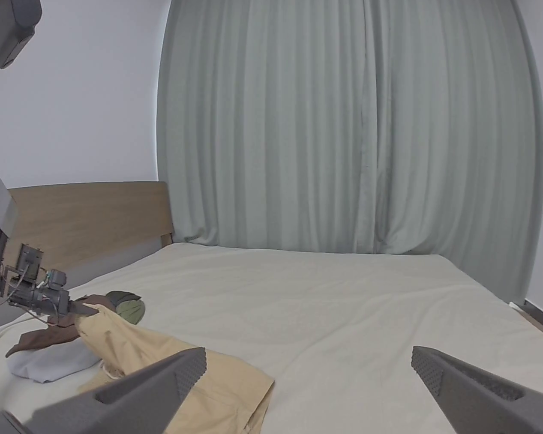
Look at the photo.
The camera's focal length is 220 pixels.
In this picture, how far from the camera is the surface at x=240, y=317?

68.5 cm.

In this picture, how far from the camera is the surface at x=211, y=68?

146.8 cm.

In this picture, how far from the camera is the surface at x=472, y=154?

103.0 cm.

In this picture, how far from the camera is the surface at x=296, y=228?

148.2 cm.

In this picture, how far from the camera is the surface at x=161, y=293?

86.3 cm.

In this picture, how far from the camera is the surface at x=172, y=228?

168.3 cm.

